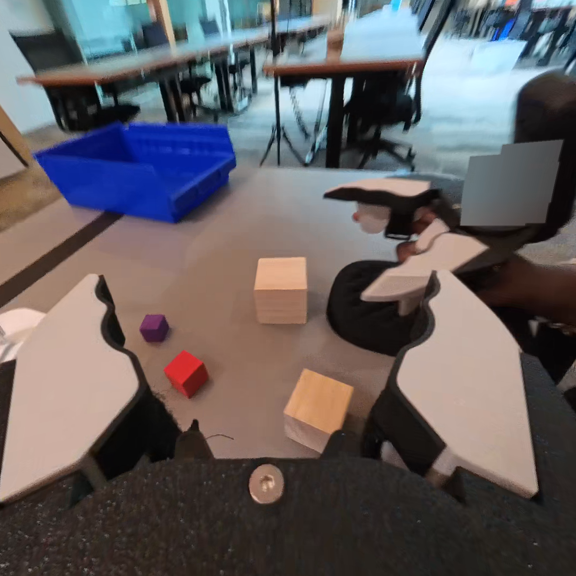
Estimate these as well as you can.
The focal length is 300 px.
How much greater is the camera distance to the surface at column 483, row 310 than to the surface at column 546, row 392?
0.9 in

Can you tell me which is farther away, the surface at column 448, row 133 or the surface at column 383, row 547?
the surface at column 448, row 133

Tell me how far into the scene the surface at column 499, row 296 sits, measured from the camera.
10.2 in

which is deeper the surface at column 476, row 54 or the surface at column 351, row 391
the surface at column 476, row 54

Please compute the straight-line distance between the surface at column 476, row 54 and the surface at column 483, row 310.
254.0 in

